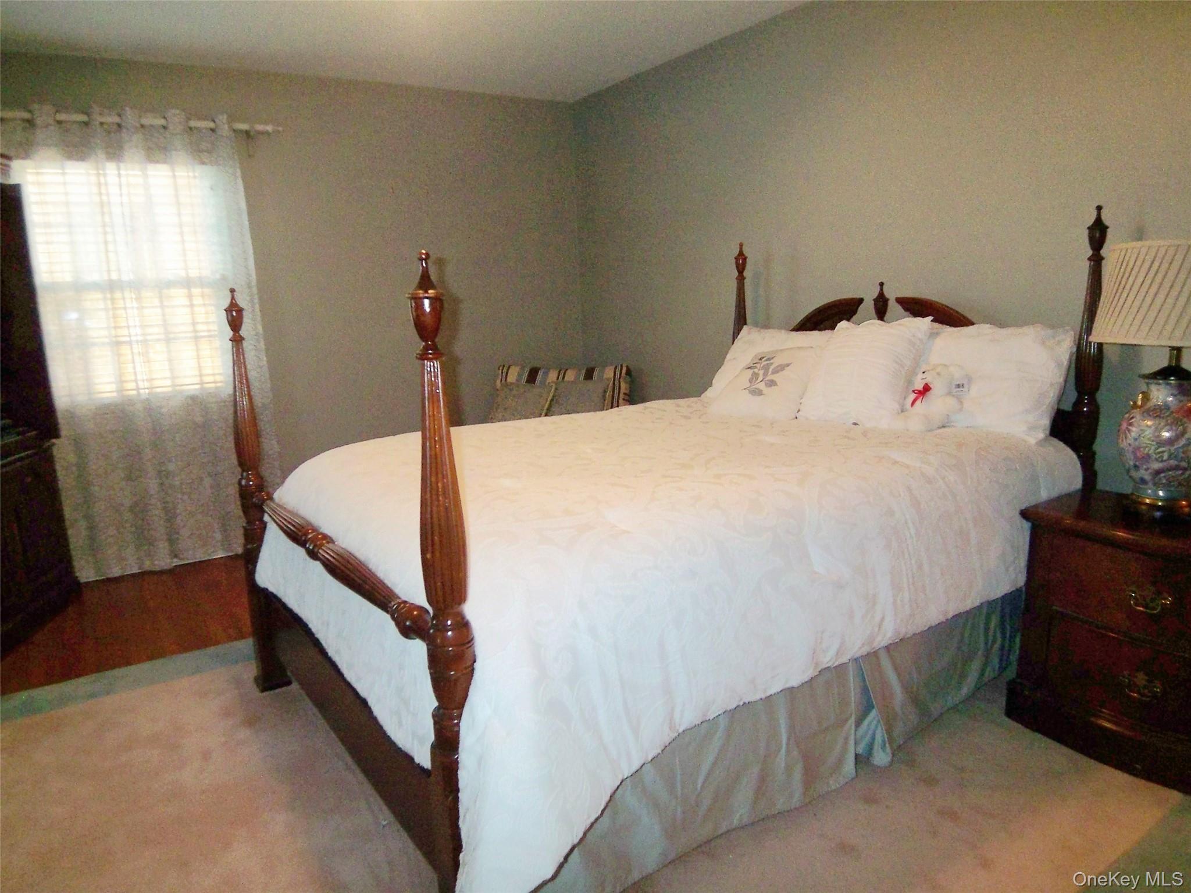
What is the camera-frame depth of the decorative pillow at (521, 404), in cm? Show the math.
Opposite edges: (493, 402), (549, 402)
Actual size parallel to the image plane ≈ 30.7 cm
Apparent size = 549 - 493 = 56 px
Focal length ≈ 790 px
Distance from the camera = focal length × actual size / apparent size = 790 × 30.7 / 56 = 433.1 cm
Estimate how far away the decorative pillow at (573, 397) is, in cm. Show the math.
Opposite edges: (546, 410), (608, 406)
Actual size parallel to the image plane ≈ 33.3 cm
Apparent size = √((608 - 546)² + (410 - 406)²) = 62 px
Distance from the camera = focal length × actual size / apparent size = 790 × 33.3 / 62 = 424.3 cm
